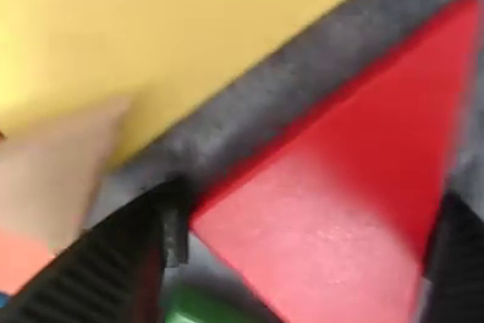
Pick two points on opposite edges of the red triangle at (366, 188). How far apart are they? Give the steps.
True size ≈ 3.7 cm
Edges: (251, 162), (438, 205)
Apparent size = √((438 - 251)² + (205 - 162)²) = 192 px
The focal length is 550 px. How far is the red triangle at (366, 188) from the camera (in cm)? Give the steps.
Depth = focal length × true size / apparent size = 550 × 3.7 / 192 = 10.6 cm
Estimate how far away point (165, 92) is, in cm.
10.2
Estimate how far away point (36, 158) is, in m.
0.102
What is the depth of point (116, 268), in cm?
9.5
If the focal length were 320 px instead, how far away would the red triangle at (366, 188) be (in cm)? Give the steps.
Depth = focal length × true size / apparent size = 320 × 3.7 / 192 = 6.2 cm
